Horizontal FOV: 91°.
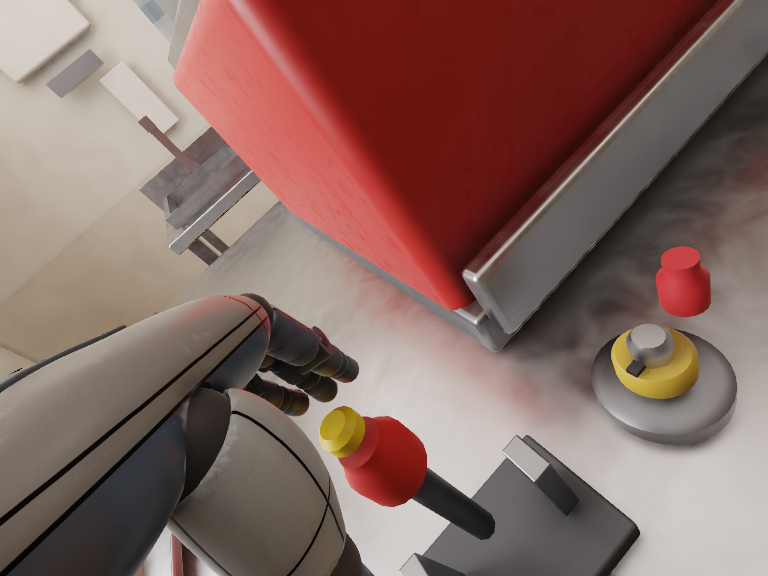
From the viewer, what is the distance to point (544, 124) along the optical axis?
1.510 feet

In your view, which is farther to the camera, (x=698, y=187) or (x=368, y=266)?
(x=368, y=266)

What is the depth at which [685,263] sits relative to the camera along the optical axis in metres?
0.313

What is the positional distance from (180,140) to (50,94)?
0.845m

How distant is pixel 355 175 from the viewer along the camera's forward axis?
387 millimetres

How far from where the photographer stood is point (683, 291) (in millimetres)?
323

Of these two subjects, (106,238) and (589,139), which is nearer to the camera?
(589,139)

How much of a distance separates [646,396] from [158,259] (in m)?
3.844

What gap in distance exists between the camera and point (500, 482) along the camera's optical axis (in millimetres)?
396

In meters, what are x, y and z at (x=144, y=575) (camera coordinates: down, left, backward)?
(0.448, 0.373, -0.588)

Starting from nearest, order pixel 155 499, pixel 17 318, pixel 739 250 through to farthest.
pixel 155 499, pixel 739 250, pixel 17 318

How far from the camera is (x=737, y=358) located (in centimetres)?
37.9

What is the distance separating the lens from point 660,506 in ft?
1.117

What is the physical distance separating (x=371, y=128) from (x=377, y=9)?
94 millimetres

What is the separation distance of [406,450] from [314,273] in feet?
2.647

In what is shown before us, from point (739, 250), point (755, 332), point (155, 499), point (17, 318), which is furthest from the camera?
point (17, 318)

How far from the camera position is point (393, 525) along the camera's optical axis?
1.506 ft

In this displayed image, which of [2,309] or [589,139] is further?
[2,309]

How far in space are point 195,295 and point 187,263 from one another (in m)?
2.497

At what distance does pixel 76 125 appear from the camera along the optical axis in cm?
285.0

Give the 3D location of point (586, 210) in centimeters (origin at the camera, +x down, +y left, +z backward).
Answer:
(-9.7, -25.2, -47.0)

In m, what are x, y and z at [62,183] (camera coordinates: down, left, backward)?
(-0.810, 2.493, -2.924)

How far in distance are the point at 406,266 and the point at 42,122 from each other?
3570mm
